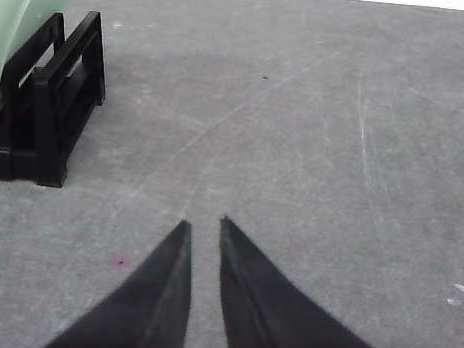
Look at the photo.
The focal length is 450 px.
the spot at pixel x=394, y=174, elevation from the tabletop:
0.0 centimeters
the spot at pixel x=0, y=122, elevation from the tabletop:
3.6 centimeters
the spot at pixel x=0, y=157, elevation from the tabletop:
1.7 centimeters
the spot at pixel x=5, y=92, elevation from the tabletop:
6.5 centimeters
